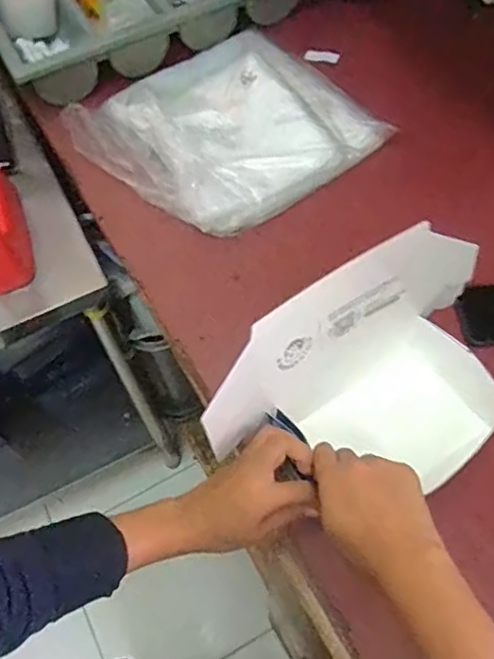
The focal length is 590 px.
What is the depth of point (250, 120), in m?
0.823
